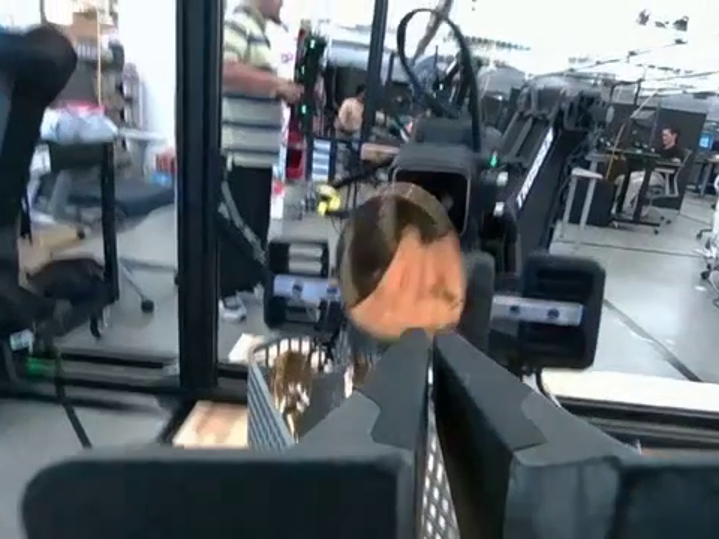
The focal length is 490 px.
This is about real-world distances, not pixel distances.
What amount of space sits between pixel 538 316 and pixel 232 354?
51.9 cm

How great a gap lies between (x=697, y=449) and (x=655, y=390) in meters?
0.148

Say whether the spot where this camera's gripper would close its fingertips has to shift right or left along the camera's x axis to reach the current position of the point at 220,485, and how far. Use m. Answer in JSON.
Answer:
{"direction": "left", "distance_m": 0.026}

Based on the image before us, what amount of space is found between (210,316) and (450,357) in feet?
1.657

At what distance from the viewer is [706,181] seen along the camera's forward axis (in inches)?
178.53

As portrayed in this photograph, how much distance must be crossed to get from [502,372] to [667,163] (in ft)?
17.843

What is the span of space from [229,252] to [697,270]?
482.8 centimetres

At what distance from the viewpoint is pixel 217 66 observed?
48.0cm

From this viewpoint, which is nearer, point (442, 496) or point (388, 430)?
point (388, 430)

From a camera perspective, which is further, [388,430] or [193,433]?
[193,433]

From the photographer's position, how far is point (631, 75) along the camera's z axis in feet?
14.125

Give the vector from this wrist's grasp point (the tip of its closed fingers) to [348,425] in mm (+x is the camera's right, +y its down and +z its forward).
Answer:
(-18, 2, -45)

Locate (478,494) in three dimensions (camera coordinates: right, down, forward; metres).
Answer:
(0.018, 0.033, 0.071)

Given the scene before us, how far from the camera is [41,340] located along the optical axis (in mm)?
638

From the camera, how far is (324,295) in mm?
285

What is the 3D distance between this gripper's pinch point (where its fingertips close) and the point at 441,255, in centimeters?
5.2

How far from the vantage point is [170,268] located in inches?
118.00

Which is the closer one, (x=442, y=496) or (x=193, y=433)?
(x=442, y=496)

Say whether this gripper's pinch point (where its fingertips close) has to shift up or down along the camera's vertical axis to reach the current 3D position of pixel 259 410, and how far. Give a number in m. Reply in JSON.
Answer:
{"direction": "down", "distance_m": 0.101}

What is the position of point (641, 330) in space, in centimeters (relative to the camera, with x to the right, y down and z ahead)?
(167.2, 35.9, 279.2)

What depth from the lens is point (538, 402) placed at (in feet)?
0.229

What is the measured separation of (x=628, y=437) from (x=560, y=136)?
0.371 metres

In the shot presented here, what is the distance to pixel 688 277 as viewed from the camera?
3961 millimetres

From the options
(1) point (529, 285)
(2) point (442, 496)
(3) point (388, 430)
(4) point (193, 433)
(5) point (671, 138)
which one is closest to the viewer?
(3) point (388, 430)

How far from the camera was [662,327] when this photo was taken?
2867 mm

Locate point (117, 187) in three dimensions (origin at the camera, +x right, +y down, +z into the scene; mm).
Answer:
(-1177, -398, 2433)

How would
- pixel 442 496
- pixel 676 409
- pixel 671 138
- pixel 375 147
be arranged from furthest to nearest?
pixel 671 138 > pixel 375 147 > pixel 676 409 > pixel 442 496
